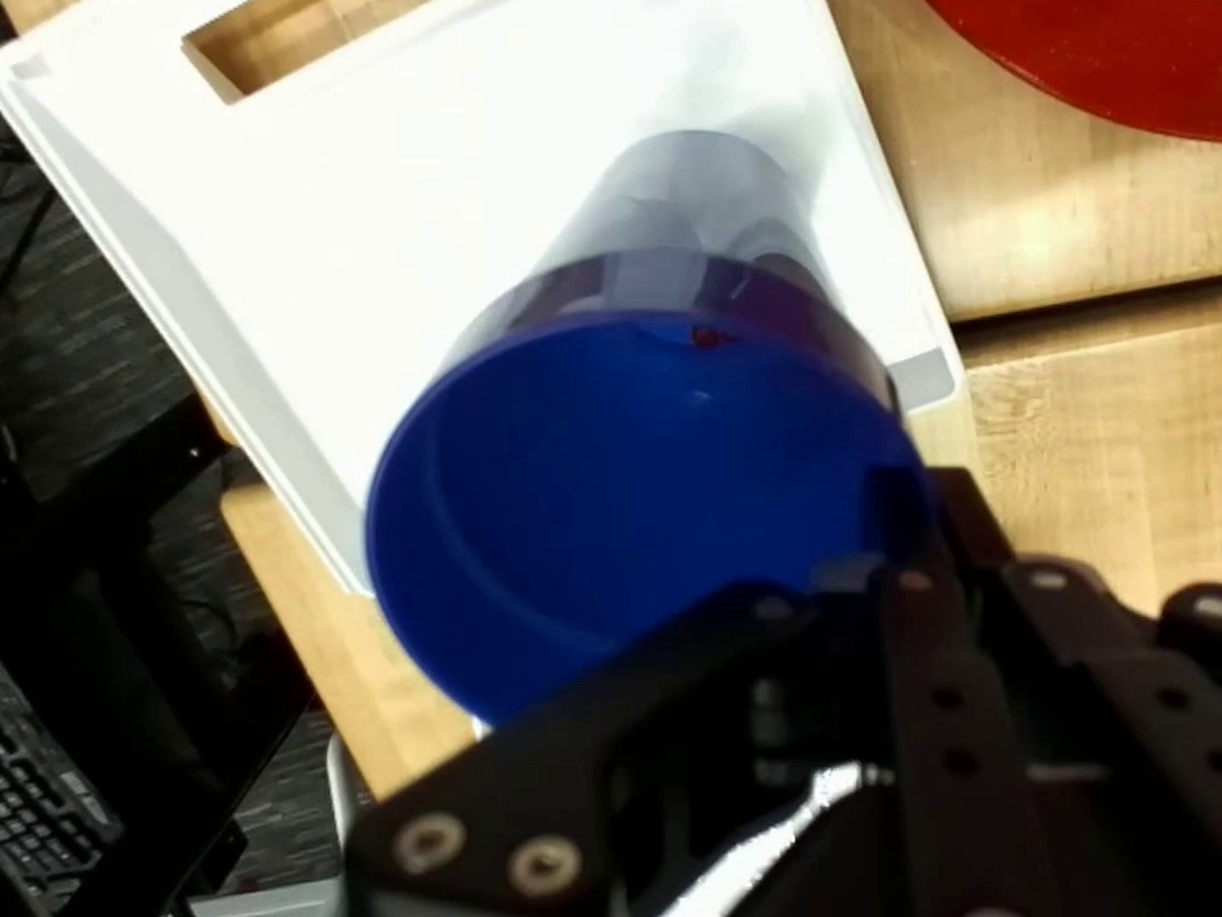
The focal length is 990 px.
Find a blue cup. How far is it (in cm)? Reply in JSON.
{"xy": [651, 444], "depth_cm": 23.1}
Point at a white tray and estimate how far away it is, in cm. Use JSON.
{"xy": [313, 216], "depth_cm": 32.3}
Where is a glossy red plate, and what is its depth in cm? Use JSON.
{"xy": [1217, 40], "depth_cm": 26.2}
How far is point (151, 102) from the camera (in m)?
0.306
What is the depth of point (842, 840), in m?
0.086
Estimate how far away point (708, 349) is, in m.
0.253
